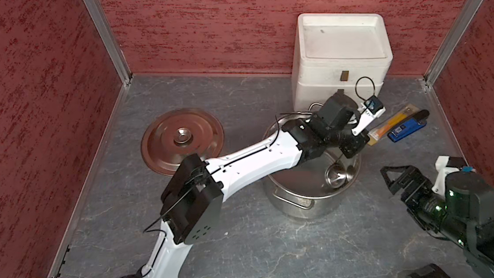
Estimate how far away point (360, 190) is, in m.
0.94
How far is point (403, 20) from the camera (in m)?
1.08
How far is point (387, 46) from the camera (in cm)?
96.9
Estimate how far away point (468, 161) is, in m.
1.05
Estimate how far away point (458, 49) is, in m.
1.11
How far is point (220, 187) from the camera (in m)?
0.50
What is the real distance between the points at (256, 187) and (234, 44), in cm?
51.8
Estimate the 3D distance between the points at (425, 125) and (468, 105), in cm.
14.7
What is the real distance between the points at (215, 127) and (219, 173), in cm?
56.8
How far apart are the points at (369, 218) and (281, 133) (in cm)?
46.2
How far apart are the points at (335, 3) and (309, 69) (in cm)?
25.3
